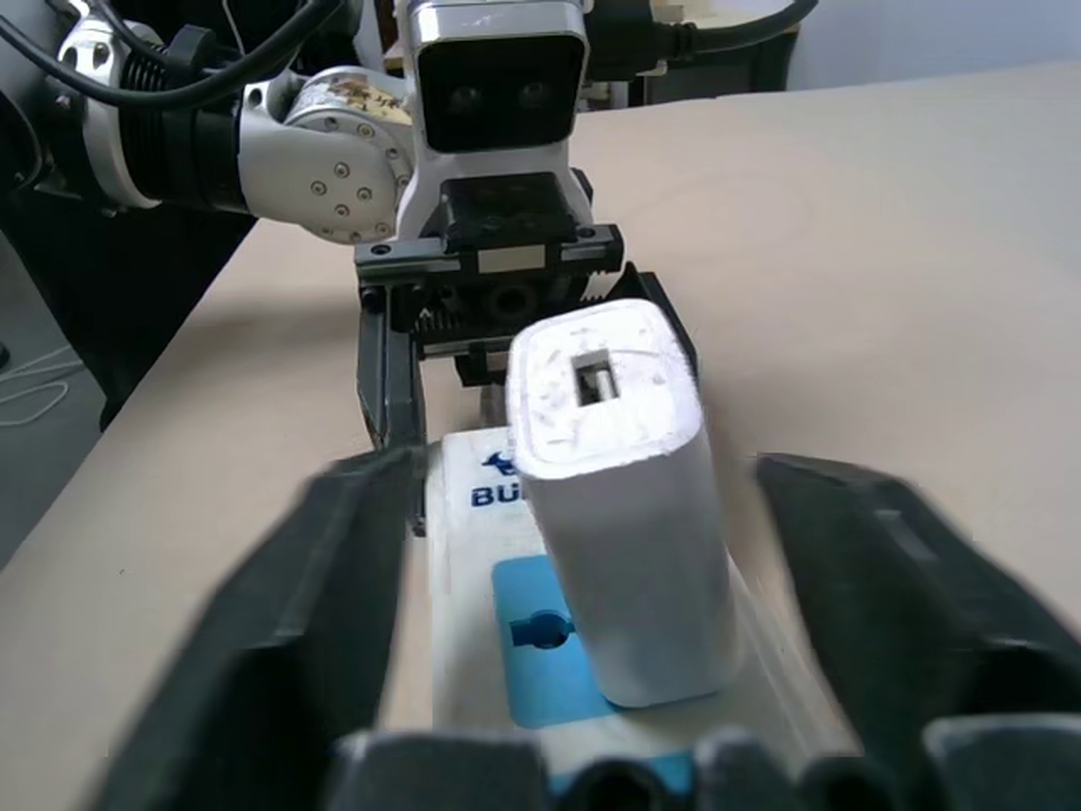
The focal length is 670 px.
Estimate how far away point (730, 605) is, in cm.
8.8
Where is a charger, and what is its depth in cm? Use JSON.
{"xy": [625, 509], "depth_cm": 7.9}
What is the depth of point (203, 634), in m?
0.063
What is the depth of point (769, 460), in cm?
10.2
